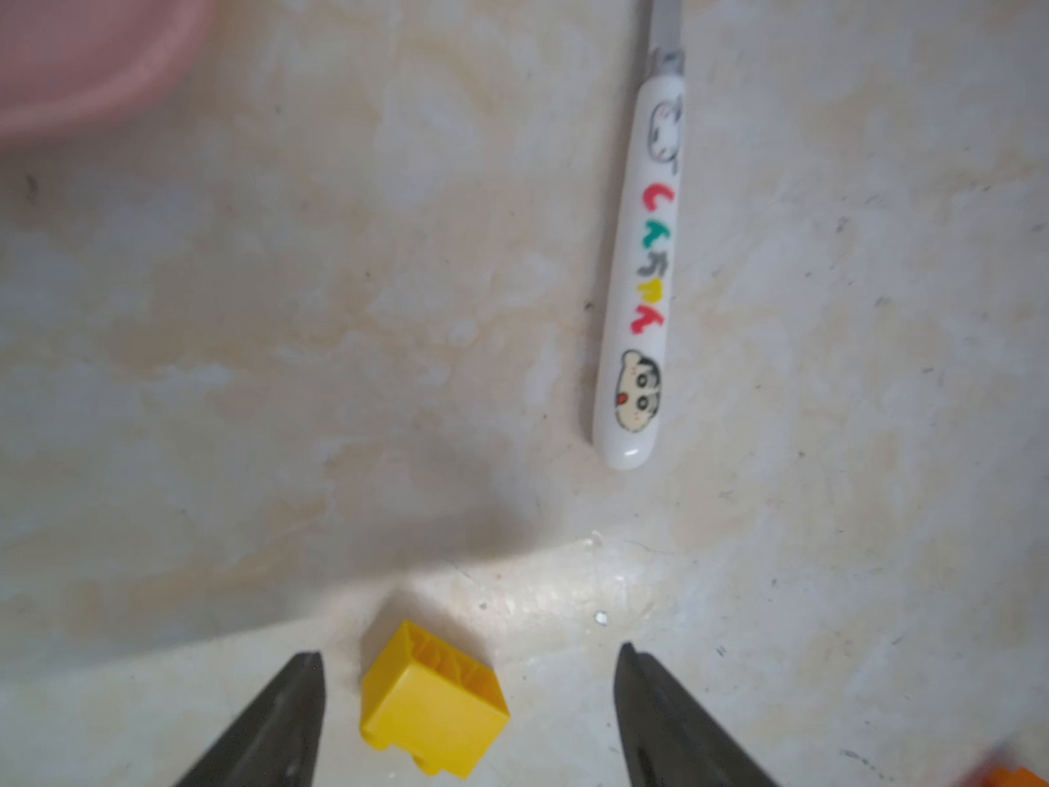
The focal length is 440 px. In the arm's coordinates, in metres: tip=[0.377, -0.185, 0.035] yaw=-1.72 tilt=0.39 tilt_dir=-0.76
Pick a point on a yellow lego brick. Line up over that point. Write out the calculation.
Yellow lego brick: at (433, 709)
Going straight down, the gripper lands at: (443, 613)
Error right in the image ≈ -0.005 m
Error up in the image ≈ -0.014 m
Image right, in the arm's axes = (cos(yaw), sin(yaw)) = (cos(-1.72), sin(-1.72)) = (-0.149, -0.989)
Image up, in the arm's axes = (-sin(yaw), cos(yaw)) = (0.989, -0.149)
Move = error right × image right + error up × image up = -0.005 × (-0.149, -0.989) + (-0.014) × (0.989, -0.149) = (-0.013, 0.007) m
New position = tip + move = (0.377, -0.185) + (-0.013, 0.007) = (0.364, -0.178) m
Distance to move = √((-0.013)² + 0.007²) = 0.015 m
Lined up before the move (within 0.02 m)? 0.015 < 0.02, so yes
